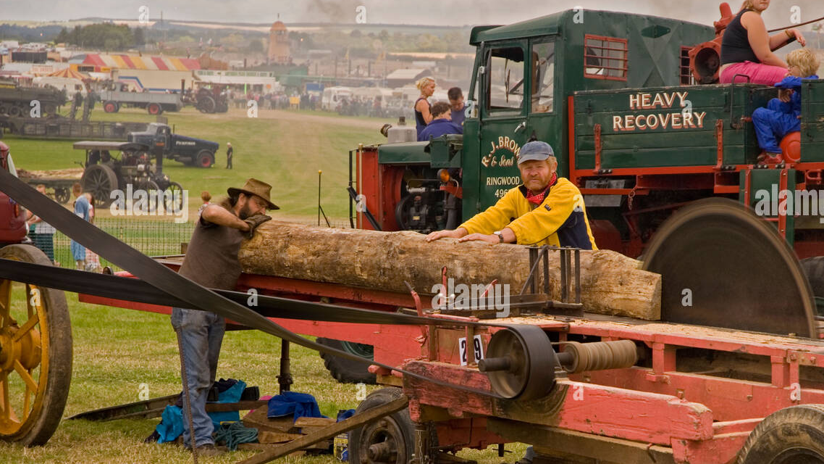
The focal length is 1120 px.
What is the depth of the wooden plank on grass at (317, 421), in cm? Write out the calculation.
Edges: (294, 422), (335, 422)
True size ≈ 30.6 cm
Size in the image = 335 - 294 = 41 px
Depth = focal length × true size / size in the image = 1120 × 30.6 / 41 = 835.9 cm
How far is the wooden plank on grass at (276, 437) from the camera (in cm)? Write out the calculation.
Edges: (258, 433), (299, 436)
True size ≈ 30.2 cm
Size in the image = √((299 - 258)² + (436 - 433)²) = 41 px
Depth = focal length × true size / size in the image = 1120 × 30.2 / 41 = 825.0 cm
